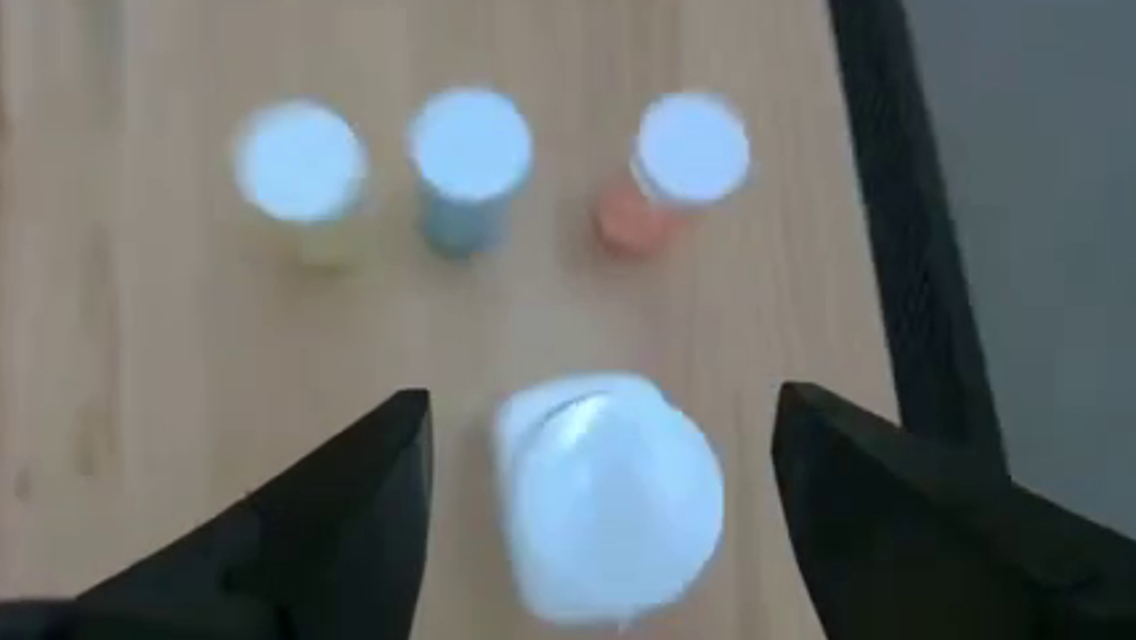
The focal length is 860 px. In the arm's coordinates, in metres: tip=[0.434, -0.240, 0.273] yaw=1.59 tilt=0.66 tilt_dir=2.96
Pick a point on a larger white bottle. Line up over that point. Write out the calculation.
Larger white bottle: at (590, 500)
Going straight down, the gripper lands at: (540, 458)
Gap right in the image ≈ 0.009 m
Gap up in the image ≈ -0.007 m
Image right, in the arm's axes = (cos(yaw), sin(yaw)) = (cos(1.59), sin(1.59)) = (-0.019, 1.000)
Image up, in the arm's axes = (-sin(yaw), cos(yaw)) = (-1.000, -0.019)
Move = gap right × image right + gap up × image up = 0.009 × (-0.019, 1.000) + (-0.007) × (-1.000, -0.019) = (0.007, 0.009) m
New position = tip + move = (0.434, -0.240) + (0.007, 0.009) = (0.441, -0.231) m
Length of the move = √(0.007² + 0.009²) = 0.011 m
Already lined up (within 0.02 m)? 0.011 < 0.02, so yes
